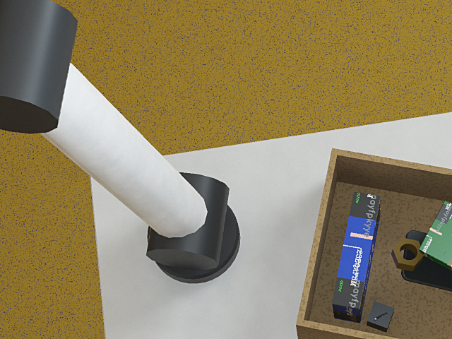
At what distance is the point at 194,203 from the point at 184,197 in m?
0.038

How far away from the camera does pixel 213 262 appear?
167.3 cm

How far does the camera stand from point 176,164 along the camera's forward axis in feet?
6.016

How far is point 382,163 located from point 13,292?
1.144 m

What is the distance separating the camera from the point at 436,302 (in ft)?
5.660

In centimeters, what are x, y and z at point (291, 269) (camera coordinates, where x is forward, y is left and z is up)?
(176.3, -9.7, -14.8)

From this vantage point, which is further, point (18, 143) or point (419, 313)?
point (18, 143)

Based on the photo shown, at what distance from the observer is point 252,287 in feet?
5.770

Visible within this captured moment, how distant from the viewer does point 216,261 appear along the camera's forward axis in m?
1.669

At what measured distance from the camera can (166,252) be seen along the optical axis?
165.8 cm

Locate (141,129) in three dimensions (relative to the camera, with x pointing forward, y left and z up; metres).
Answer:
(2.662, 0.189, 0.089)

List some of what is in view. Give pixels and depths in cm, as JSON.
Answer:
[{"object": "nut", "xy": [403, 262], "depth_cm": 164.3}]

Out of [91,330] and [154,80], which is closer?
[91,330]

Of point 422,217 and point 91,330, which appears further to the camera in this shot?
point 91,330

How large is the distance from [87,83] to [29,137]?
1.405m

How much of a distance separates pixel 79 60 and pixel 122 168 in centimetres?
135.5

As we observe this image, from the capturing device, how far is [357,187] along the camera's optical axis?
1793 millimetres

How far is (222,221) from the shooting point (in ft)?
5.533
